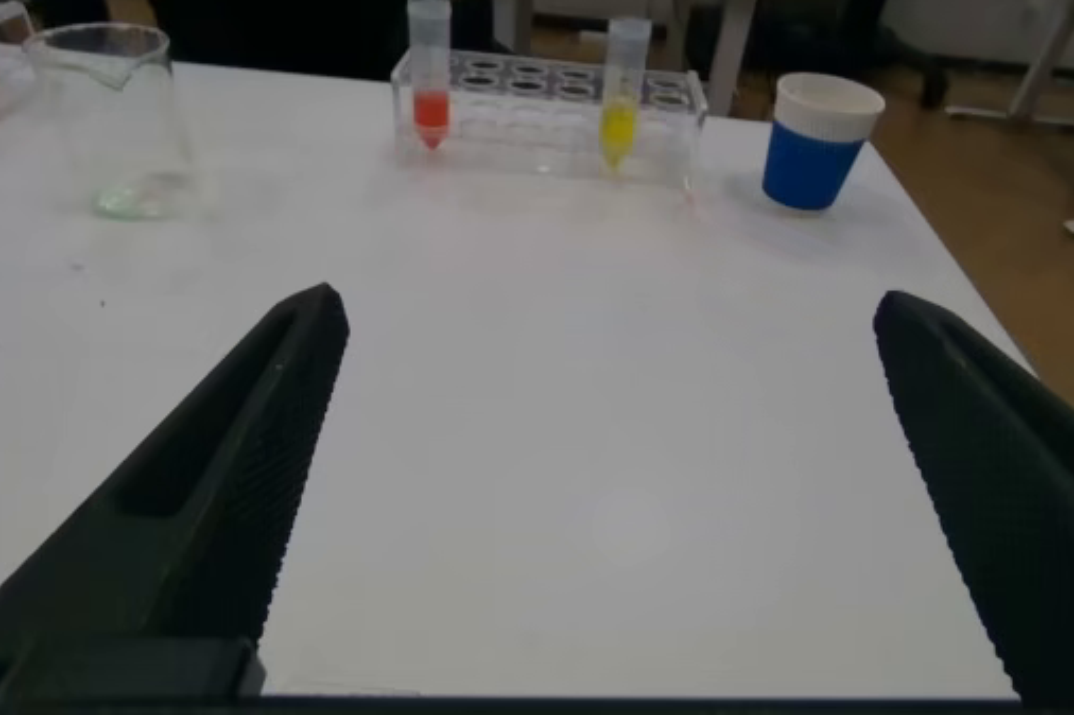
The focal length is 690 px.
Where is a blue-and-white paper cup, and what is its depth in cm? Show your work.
Location: (826, 113)
Edges: (813, 208), (833, 76)
Span in pixels = sqrt((833 - 813)^2 + (208 - 76)^2) = 134 px
True span: about 10.1 cm
Distance from the camera = focal length * true span / span in pixels = 690 * 10.1 / 134 = 52.0 cm
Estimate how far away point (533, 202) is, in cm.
53.0
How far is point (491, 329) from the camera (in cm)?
40.8
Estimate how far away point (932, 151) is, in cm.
247.3
